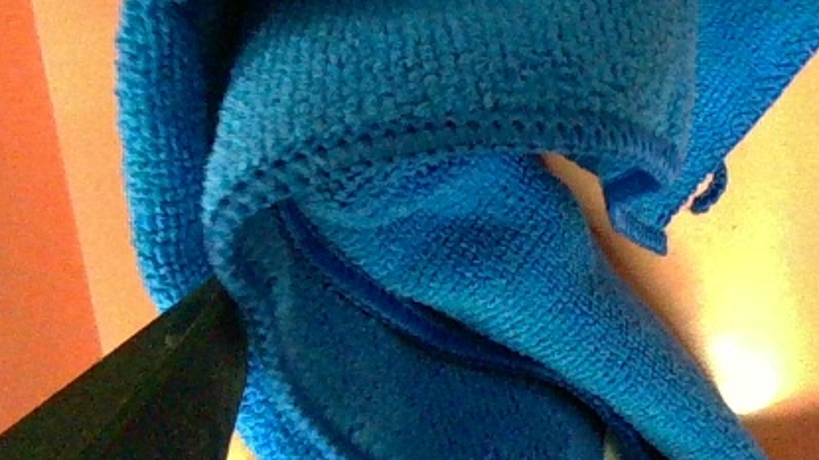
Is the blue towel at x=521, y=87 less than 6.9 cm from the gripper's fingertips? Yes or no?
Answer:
yes
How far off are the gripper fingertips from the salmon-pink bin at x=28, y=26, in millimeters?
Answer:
182 mm
